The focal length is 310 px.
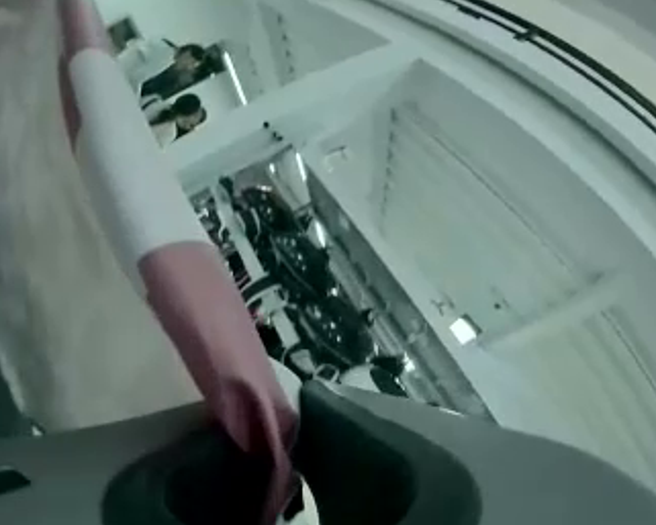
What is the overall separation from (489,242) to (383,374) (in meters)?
1.574

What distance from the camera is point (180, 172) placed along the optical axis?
117.4 centimetres

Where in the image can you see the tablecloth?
(95, 203)

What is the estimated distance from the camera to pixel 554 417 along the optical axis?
2.297m

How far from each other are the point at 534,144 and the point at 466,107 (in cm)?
37.3

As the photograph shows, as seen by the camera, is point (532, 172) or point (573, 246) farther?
point (573, 246)

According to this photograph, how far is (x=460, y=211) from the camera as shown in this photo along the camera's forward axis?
2.244 meters

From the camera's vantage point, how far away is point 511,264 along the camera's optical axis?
200.6 centimetres

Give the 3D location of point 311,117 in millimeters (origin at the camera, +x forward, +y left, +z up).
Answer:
(1317, 69, 662)

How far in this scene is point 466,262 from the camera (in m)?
2.528

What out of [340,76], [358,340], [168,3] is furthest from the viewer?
[168,3]

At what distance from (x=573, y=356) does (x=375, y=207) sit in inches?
98.46

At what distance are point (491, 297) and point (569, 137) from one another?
1631 mm

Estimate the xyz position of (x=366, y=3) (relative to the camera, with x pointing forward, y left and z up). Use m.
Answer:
(1.667, -0.294, 1.729)

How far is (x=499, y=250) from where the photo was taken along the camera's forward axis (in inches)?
80.71

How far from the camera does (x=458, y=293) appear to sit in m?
2.900

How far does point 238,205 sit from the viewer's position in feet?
3.931

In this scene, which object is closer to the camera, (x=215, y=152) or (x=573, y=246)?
(x=215, y=152)
